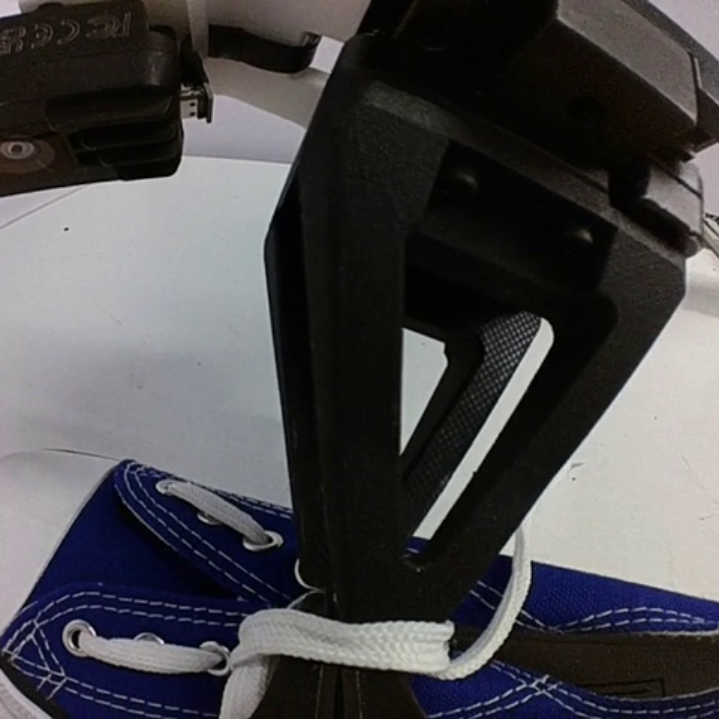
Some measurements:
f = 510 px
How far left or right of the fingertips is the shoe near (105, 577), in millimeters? 58 millimeters left
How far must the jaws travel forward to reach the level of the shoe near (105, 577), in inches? 0.4 inches
